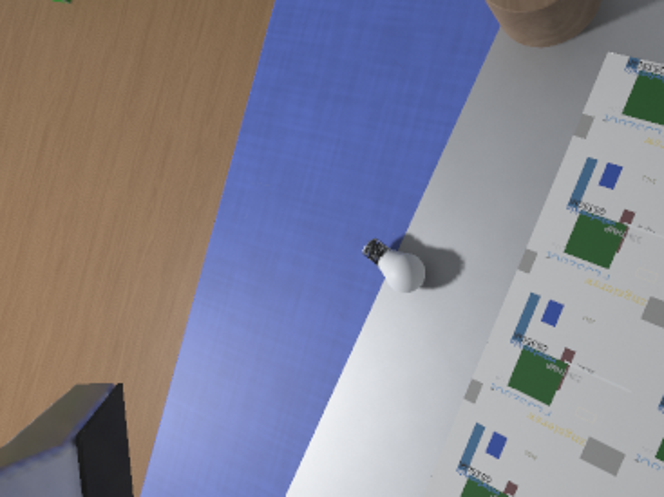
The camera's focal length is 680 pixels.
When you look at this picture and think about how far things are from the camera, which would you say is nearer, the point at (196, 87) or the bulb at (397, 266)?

The bulb at (397, 266).

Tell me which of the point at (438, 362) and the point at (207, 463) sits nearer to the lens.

The point at (438, 362).

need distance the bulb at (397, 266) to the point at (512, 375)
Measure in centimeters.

~9 cm.

